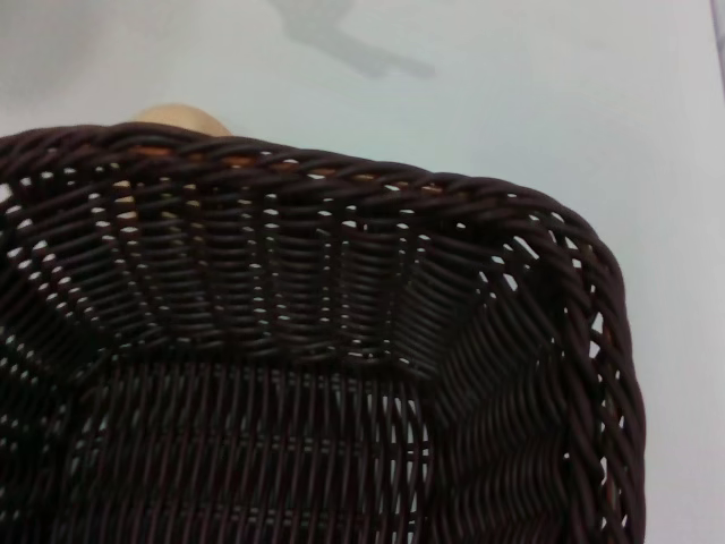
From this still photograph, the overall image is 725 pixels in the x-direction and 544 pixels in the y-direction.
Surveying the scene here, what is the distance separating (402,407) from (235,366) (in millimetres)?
79

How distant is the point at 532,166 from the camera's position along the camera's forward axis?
387 millimetres

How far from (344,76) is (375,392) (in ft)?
0.600

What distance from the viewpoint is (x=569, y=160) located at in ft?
1.286

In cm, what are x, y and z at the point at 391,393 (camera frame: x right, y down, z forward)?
(1.0, 5.5, 31.5)

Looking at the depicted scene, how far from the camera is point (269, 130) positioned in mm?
377

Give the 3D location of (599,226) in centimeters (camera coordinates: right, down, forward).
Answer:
(12.6, -2.6, 37.8)

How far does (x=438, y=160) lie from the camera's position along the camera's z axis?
0.379 meters

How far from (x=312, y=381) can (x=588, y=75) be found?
9.91 inches

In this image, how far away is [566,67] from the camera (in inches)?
16.34

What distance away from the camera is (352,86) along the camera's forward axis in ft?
1.271

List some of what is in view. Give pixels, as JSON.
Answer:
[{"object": "basket", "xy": [340, 181]}]

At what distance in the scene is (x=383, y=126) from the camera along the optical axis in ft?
1.252

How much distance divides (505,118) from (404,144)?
6.3 centimetres

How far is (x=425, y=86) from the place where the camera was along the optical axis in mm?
394
